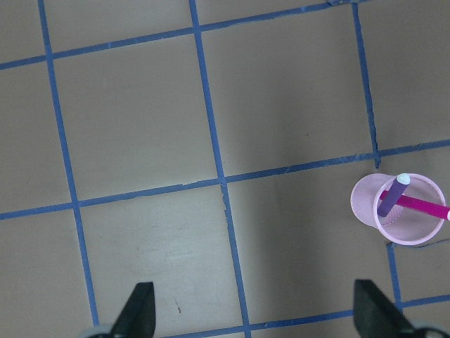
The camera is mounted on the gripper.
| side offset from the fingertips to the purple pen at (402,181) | 19.8cm right |
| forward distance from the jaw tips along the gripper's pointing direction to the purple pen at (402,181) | 24.0cm |
